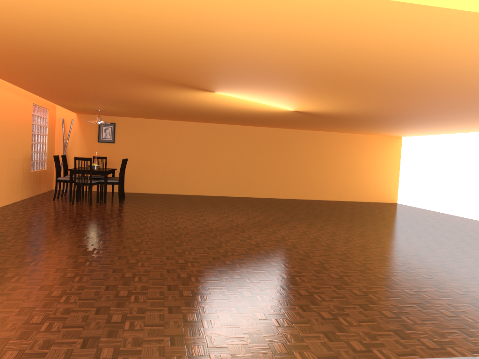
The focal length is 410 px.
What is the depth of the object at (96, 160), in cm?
805.5
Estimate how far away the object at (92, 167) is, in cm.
778.7
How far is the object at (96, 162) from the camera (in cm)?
753.9
